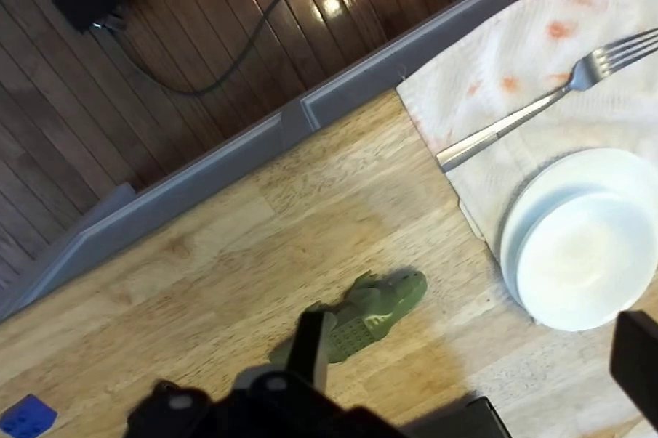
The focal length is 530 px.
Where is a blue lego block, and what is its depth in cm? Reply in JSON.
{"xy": [30, 416], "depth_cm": 48.4}
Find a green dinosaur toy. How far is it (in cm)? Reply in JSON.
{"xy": [379, 300], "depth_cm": 47.2}
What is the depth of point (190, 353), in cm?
51.1
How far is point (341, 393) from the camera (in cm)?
56.1
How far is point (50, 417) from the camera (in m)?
0.496
